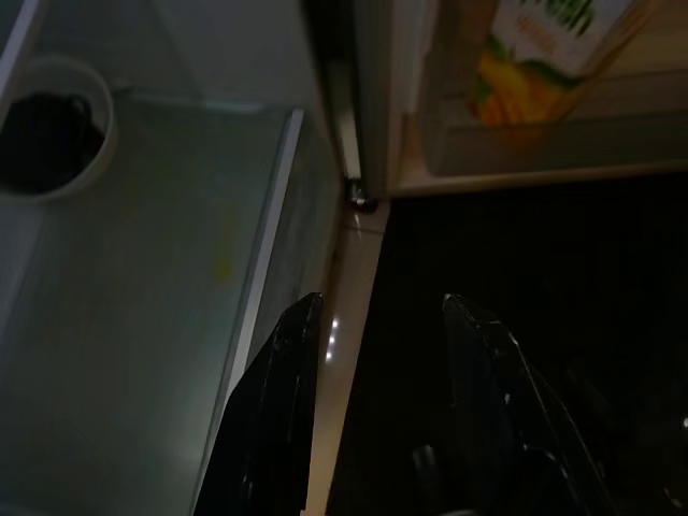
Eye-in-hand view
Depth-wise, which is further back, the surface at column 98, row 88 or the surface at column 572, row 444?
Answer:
surface at column 98, row 88
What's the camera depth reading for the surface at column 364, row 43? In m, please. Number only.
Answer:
0.311
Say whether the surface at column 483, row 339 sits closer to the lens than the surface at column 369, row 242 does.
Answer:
yes
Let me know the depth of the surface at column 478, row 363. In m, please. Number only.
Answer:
0.084
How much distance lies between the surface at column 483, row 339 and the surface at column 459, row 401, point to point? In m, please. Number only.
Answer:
0.019
